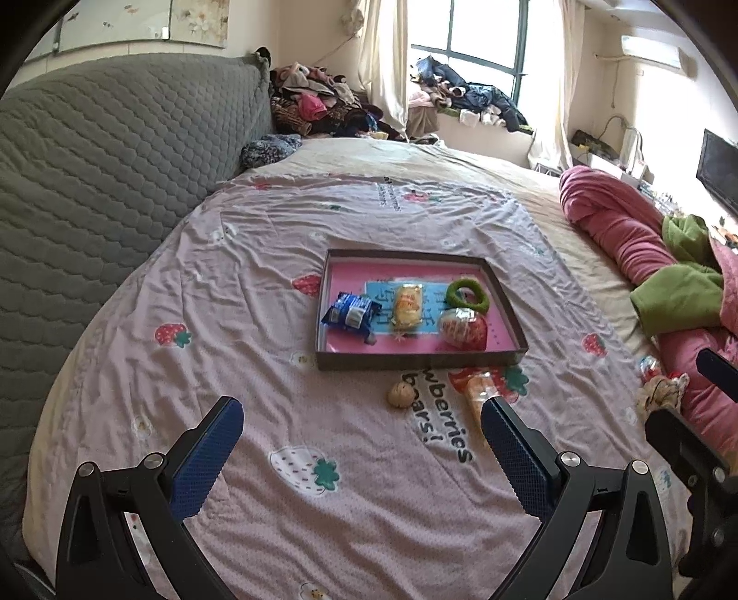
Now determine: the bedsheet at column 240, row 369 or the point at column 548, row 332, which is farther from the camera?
the point at column 548, row 332
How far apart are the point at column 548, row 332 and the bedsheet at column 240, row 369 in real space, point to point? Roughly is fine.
roughly 49 centimetres
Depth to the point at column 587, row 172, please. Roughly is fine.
roughly 67 centimetres
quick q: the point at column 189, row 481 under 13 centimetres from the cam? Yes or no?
yes
